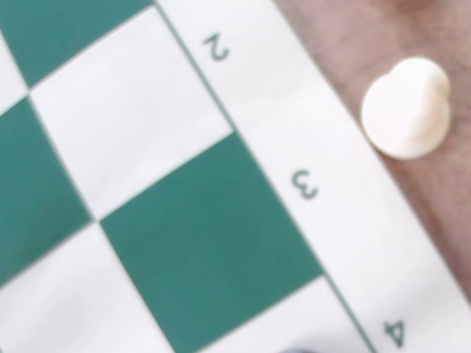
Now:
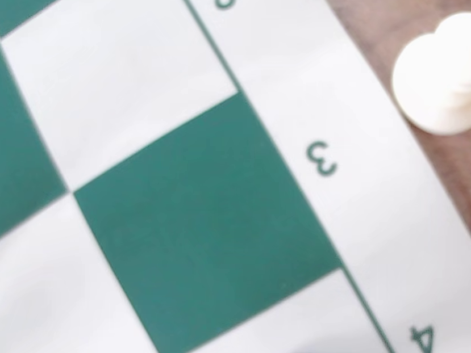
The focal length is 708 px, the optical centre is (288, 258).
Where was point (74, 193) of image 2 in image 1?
[99, 221]
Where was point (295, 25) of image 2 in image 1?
[278, 73]
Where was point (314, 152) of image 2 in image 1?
[298, 179]
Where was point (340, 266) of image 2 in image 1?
[322, 274]
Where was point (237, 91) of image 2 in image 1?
[233, 130]
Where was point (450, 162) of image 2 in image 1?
[413, 181]
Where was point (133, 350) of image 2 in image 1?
[153, 351]
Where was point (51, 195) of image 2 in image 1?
[80, 224]
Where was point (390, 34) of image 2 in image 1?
[359, 74]
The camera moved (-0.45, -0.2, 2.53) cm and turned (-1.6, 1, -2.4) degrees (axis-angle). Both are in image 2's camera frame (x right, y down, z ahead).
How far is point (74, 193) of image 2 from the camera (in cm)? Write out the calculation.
Match in image 1: (99, 221)
Lens distortion: too large to triangulate
Estimated depth: about 12.6 cm
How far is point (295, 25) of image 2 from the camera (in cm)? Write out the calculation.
Match in image 1: (278, 73)
Lens distortion: too large to triangulate
Estimated depth: about 12.4 cm
